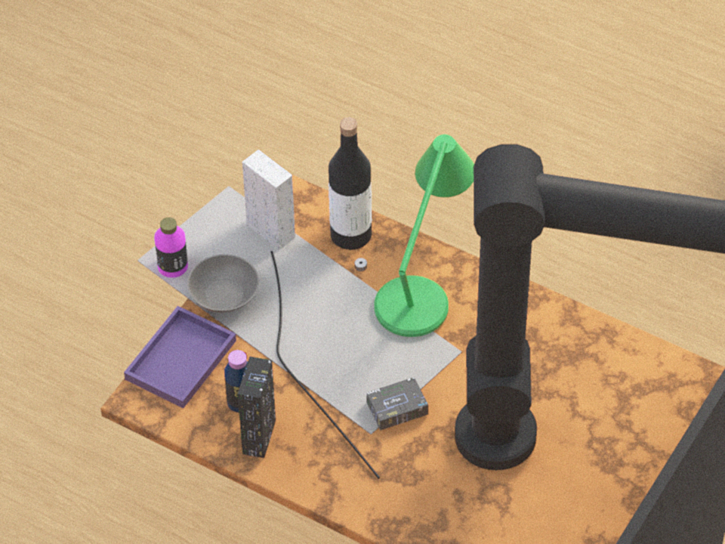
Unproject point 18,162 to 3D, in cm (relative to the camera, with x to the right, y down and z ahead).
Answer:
(-77.4, -24.5, 587.5)

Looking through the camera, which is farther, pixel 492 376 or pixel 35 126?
pixel 35 126

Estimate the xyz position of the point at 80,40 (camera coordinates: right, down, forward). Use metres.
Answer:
(-0.660, -0.541, 6.109)

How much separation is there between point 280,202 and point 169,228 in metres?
0.20

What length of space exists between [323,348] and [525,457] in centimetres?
42.1

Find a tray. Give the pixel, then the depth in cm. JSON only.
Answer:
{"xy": [180, 357], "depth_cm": 459.0}

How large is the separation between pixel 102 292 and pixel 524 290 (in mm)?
1731

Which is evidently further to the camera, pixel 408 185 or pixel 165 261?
pixel 408 185

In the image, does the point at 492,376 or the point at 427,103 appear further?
the point at 427,103

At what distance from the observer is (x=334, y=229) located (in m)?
4.72

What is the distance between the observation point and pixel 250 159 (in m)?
4.64

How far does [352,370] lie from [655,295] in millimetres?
1242

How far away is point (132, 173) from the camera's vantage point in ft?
19.20

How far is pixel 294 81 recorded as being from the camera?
237.04 inches

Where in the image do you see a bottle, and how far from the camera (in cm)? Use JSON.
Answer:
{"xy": [171, 248], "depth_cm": 463.6}

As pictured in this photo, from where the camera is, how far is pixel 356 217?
4671mm

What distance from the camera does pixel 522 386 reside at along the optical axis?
428.2 cm

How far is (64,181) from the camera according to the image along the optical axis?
5839 mm

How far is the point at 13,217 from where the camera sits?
577.5cm
